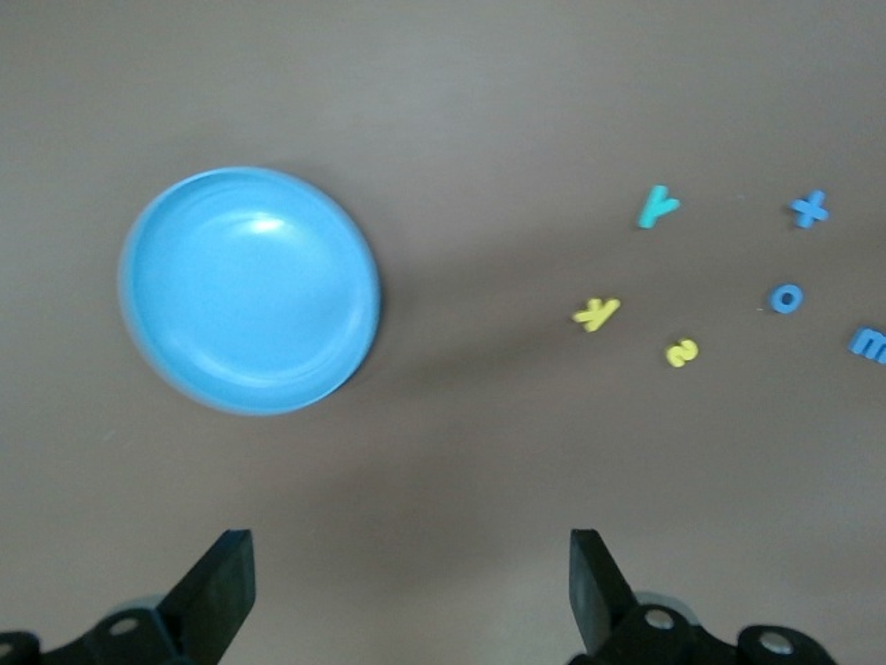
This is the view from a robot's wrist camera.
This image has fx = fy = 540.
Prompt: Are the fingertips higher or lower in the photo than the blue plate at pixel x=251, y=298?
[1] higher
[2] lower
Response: 2

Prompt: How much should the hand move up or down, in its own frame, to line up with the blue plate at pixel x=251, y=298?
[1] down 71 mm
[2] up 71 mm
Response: 2

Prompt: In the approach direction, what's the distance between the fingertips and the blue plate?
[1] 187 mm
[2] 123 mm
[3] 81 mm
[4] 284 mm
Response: 4

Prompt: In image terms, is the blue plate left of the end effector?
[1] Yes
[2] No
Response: 1

